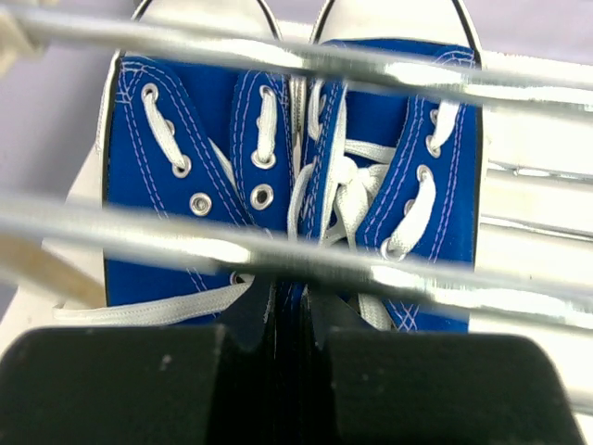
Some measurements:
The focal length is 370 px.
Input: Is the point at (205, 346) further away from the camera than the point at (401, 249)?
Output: no
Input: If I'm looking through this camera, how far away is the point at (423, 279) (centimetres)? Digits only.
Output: 10.0
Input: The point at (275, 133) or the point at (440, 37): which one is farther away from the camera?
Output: point at (440, 37)
